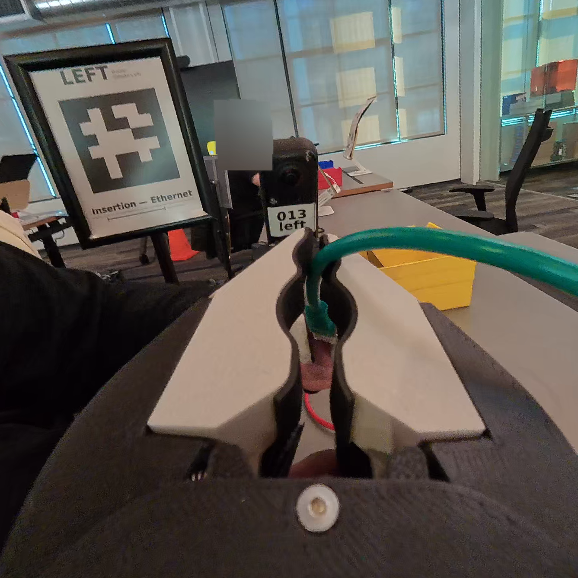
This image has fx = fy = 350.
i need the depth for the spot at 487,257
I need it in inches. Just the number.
3.0
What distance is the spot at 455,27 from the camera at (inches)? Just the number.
173.0
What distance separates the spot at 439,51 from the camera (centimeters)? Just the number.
456.2
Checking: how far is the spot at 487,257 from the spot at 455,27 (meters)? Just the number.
6.063
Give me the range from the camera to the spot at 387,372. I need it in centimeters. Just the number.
7.4
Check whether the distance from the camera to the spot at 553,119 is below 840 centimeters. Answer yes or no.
Yes
